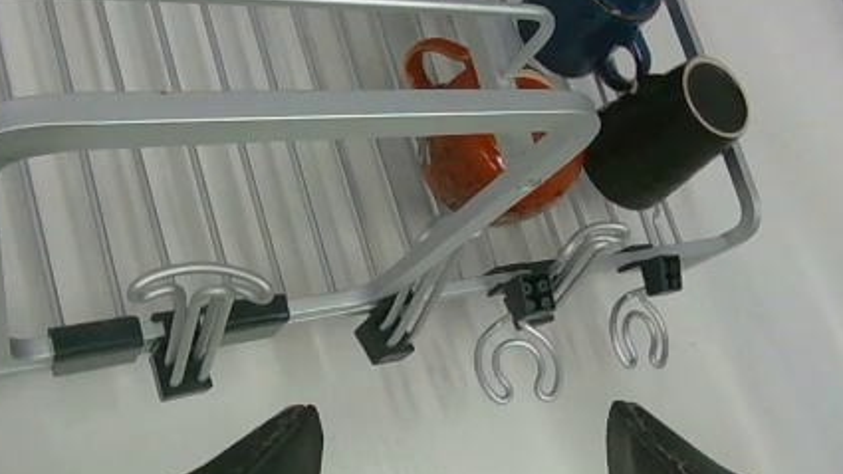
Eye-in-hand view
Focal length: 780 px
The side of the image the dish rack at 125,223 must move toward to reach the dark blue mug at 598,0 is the right.
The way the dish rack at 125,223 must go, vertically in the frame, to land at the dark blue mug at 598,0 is up.
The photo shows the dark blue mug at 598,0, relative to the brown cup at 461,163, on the right.
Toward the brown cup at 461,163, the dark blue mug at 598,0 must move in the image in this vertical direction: down.
